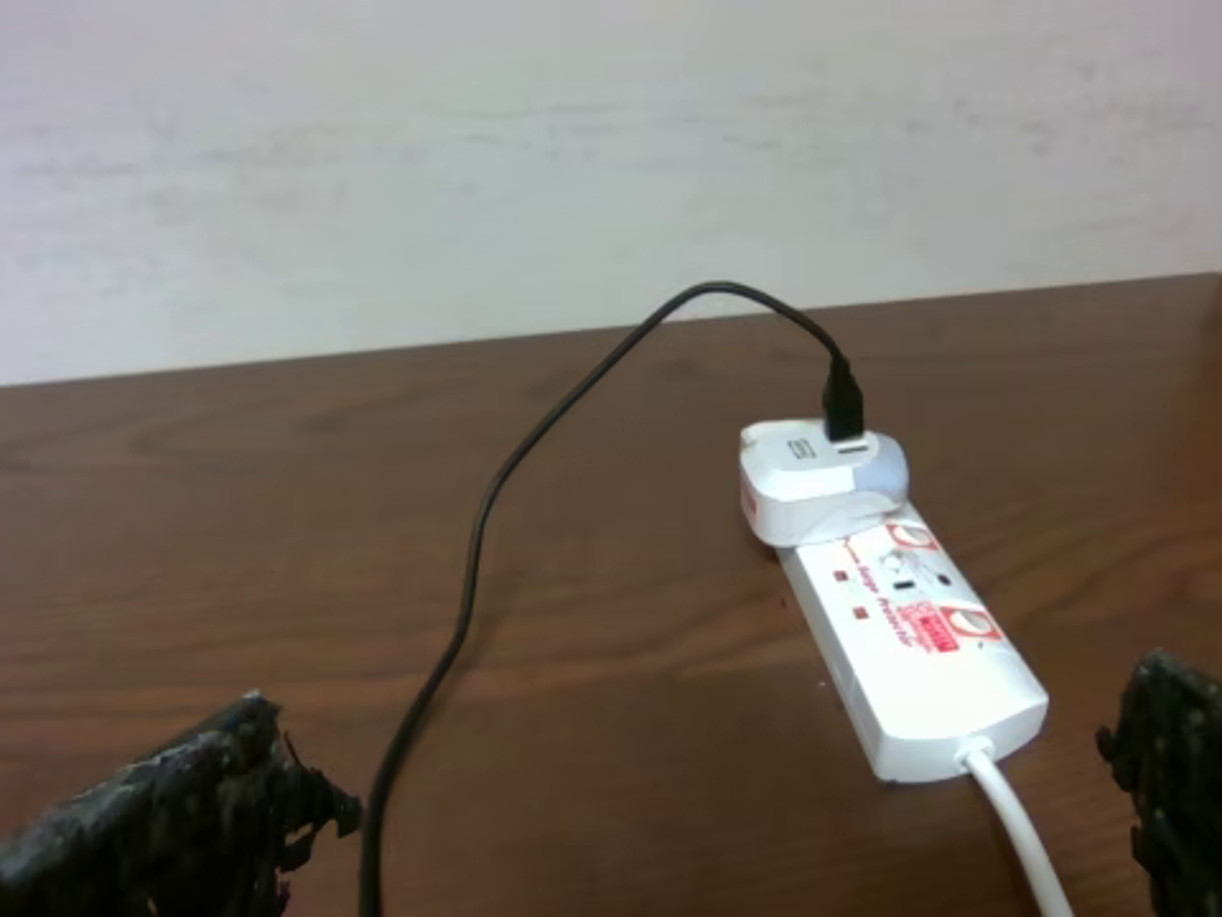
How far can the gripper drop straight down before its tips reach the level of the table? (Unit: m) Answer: I'd estimate 0.168 m.
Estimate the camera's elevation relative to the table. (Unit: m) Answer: It's 0.247 m up.
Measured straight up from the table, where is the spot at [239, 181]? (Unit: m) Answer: It's 0.127 m up.
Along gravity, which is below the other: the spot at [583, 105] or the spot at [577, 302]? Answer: The spot at [577, 302] is lower.
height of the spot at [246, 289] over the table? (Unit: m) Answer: It's 0.055 m up.
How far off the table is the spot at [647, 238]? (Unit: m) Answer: Its height is 0.066 m.
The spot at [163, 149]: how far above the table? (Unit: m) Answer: It's 0.150 m up.
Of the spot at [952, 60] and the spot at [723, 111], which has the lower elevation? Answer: The spot at [723, 111] is lower.
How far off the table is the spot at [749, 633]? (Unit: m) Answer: Its height is 0.000 m.
